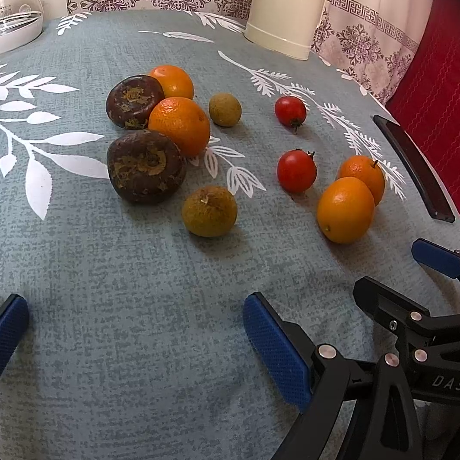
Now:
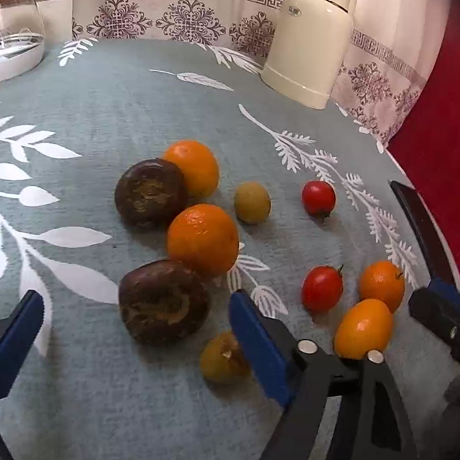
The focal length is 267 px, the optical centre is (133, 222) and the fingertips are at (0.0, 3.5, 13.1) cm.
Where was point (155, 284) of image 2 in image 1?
[135, 142]
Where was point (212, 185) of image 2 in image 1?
[188, 96]
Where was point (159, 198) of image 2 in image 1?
[141, 99]
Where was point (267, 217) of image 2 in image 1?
[240, 122]
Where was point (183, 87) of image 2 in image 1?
[167, 40]
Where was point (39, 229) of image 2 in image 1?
[43, 136]
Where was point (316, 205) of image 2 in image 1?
[288, 116]
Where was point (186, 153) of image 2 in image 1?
[164, 72]
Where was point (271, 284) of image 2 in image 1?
[247, 167]
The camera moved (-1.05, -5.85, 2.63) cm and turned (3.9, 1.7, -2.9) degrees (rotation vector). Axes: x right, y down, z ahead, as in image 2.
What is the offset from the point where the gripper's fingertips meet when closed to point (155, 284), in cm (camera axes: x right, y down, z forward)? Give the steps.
Same point in image 1: (135, 142)
Lens distortion: small
Corrected for the turn = (135, 142) rotated by (-3.9, -1.7, 2.9) degrees = (131, 161)
Parallax in y = 161 - 284 = -123 px
Pixels from centre = 161 - 222 = -61 px
Depth = (focal length × move down - pixels from centre × move ahead) / parallax = (267 × (-5.85) - (-61) × 2.63) / (-123) = (-1561.95 - (-160.43)) / (-123) = -1401.52 / (-123) = 11.4 cm
Right of the camera = (x - centre x) × depth / focal length = (155 - 133) × 11.4 / 267 = 0.9 cm
Down from the camera = (y - centre y) × depth / focal length = (284 - 222) × 11.4 / 267 = 2.6 cm
Offset = (right, down, depth) - fingertips = (0.9, 2.6, 11.4) - (0.0, 3.5, 13.1) = (0.9, -0.9, -1.7) cm
Between the fingers? maybe
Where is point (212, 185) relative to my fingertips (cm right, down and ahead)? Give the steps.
Same point in image 1: (188, 96)
Lens distortion: too large to triangulate
Depth by eye ≈ 16.8 cm
Right of the camera = (x - centre x) × depth / focal length = (212 - 133) × 16.8 / 267 = 5.0 cm
Down from the camera = (y - centre y) × depth / focal length = (185 - 222) × 16.8 / 267 = -2.3 cm
Offset = (right, down, depth) - fingertips = (5.0, -2.3, 16.8) - (0.0, 3.5, 13.1) = (5.0, -5.8, 3.7) cm
Between the fingers? no
